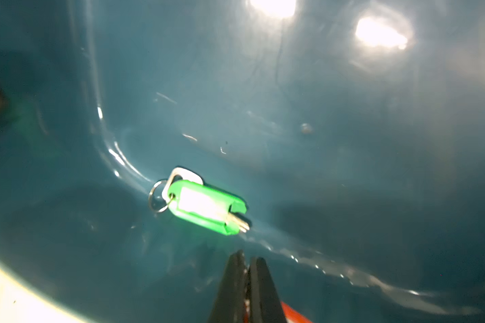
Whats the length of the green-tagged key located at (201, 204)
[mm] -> 43 mm
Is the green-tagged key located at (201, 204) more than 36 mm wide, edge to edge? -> no
